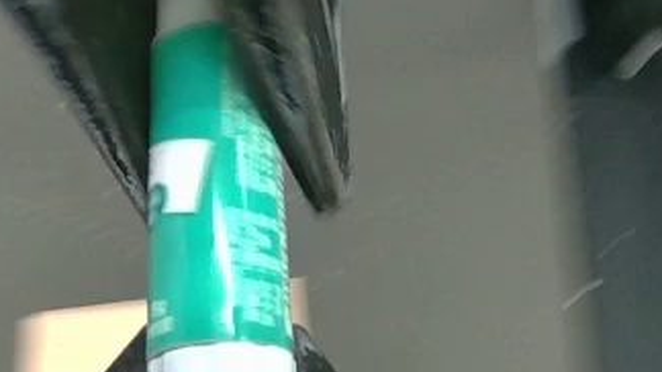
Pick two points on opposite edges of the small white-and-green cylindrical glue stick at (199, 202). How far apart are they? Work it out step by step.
Physical span ≈ 1.9 cm
Opposite edges: (150, 202), (282, 202)
Apparent span = 282 - 150 = 132 px
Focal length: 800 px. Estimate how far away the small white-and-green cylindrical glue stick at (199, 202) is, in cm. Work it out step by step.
Depth = focal length × physical span / apparent span = 800 × 1.9 / 132 = 11.5 cm
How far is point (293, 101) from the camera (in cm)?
11.1
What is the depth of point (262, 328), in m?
0.110
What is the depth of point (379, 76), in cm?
49.4
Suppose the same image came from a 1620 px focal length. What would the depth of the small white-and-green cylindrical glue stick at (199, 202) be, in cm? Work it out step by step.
Depth = focal length × physical span / apparent span = 1620 × 1.9 / 132 = 23.3 cm
